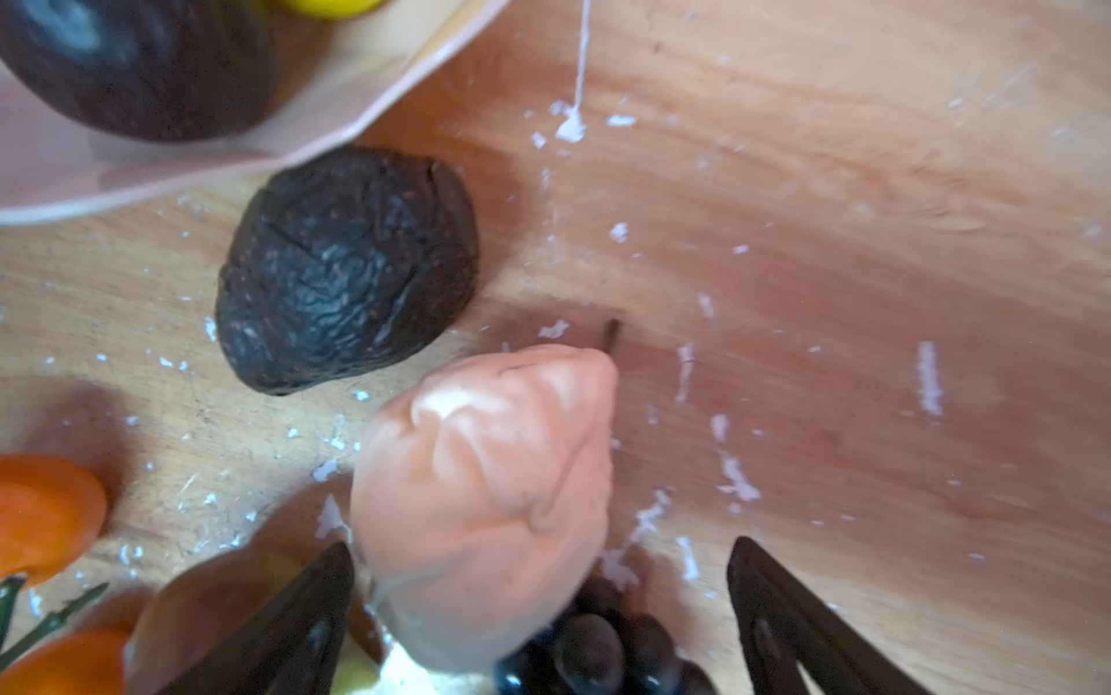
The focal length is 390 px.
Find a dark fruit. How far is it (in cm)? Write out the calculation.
Location: (588, 645)
Opposite edges: (554, 654), (622, 654)
Size in pixels = 622 − 554 = 68 px
Real size ≈ 1.8 cm
Distance from the camera = focal length × real size / size in pixels = 390 × 1.8 / 68 = 10.3 cm
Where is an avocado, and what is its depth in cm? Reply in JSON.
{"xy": [349, 273], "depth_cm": 9.3}
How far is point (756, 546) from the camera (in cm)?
9.0
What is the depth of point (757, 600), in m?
0.09
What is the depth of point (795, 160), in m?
0.17
